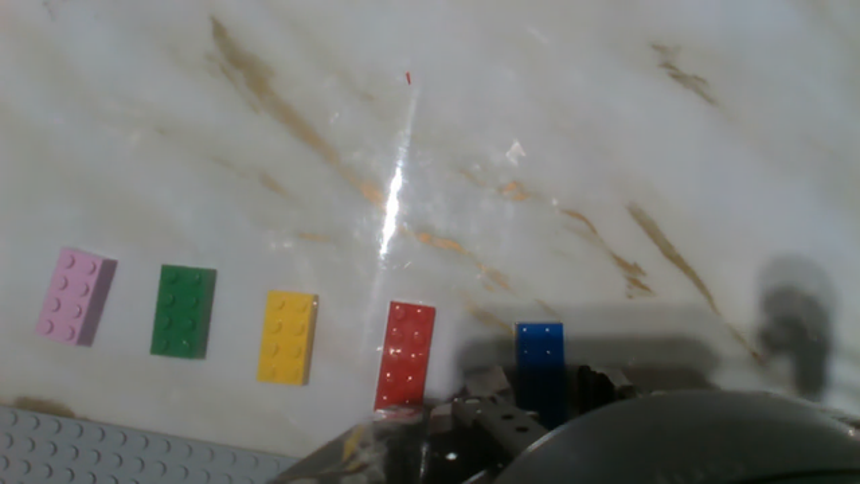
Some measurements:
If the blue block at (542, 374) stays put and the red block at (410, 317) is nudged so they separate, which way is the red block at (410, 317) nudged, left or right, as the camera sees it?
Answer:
Left.
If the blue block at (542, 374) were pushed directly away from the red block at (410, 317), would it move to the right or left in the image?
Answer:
Right.
